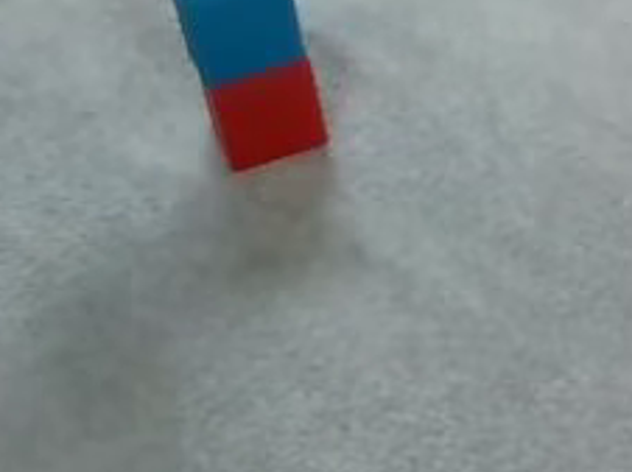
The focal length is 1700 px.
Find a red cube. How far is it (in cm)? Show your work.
Position in the image: (264, 113)
Edges: (219, 131), (318, 100)
Span in pixels = sqrt((318 - 219)^2 + (131 - 100)^2) = 104 px
Actual span ≈ 3.8 cm
Depth = focal length * actual span / span in pixels = 1700 * 3.8 / 104 = 62.1 cm
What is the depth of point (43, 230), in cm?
63.4
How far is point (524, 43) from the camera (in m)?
0.676
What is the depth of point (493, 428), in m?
0.539
